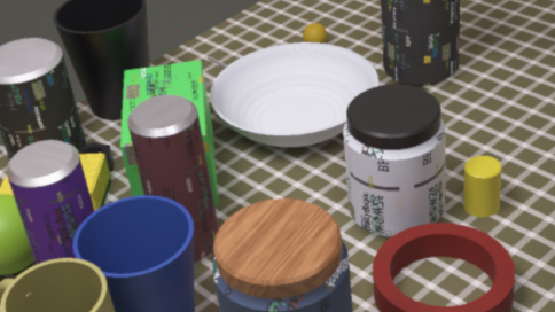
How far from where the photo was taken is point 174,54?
1054 millimetres

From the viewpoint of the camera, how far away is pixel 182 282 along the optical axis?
2.223 ft

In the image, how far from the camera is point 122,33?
0.898m

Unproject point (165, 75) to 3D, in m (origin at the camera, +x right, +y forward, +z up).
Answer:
(-0.100, 0.873, 0.073)

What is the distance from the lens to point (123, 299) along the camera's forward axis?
663 mm

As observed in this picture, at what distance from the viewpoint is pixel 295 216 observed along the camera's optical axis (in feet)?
1.999

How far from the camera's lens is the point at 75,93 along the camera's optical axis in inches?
109.52

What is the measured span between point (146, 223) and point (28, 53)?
23.7cm

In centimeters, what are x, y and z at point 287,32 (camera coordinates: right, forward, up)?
(1.0, 106.6, 13.4)

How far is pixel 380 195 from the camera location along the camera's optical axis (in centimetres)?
75.7

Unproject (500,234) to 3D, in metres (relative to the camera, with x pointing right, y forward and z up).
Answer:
(0.175, 0.778, -0.062)

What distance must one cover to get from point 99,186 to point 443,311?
32.2cm

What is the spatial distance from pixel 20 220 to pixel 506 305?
1.230 ft

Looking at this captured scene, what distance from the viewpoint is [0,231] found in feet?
2.483

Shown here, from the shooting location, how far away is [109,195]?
2.842ft
